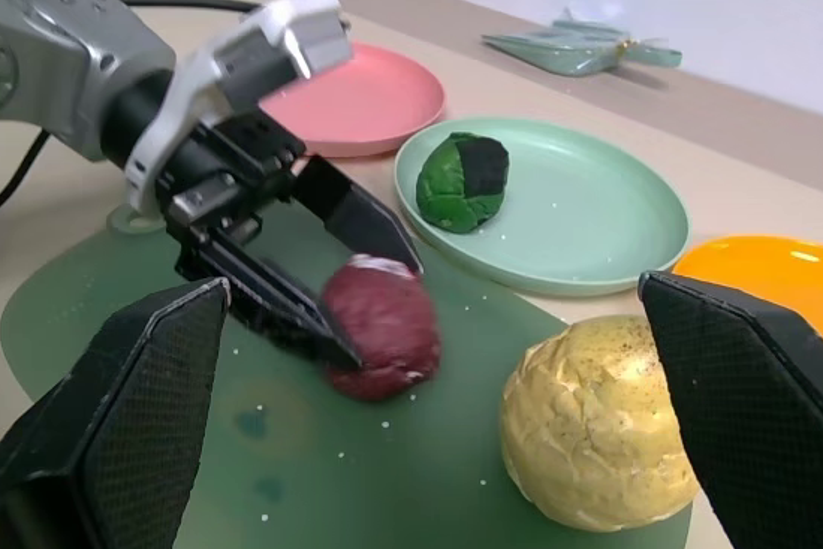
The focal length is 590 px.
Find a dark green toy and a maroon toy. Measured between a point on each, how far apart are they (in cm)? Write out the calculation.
Dark green toy: pixel (461, 181), depth ~ 34.4 cm
Maroon toy: pixel (382, 328), depth ~ 24.0 cm
Offset in the image plane ~ 8.6 cm
Depth offset = 34.4 - 24.0 = 10.4 cm
Distance = sqrt(offset in the image plane**2 + depth offset**2) = sqrt(8.6**2 + 10.4**2) = 13.5 cm
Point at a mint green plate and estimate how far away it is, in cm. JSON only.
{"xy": [608, 214], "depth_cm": 39.9}
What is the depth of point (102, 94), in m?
0.233
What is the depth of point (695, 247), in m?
0.363
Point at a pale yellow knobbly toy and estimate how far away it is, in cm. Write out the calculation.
Position in the image: (599, 416)
Edges: (558, 335), (618, 530)
Size in pixels = sqrt((618 - 558)**2 + (530 - 335)**2) = 204 px
True size ~ 6.9 cm
Depth = focal length * true size / size in pixels = 590 * 6.9 / 204 = 20.0 cm
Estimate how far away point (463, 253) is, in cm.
32.7
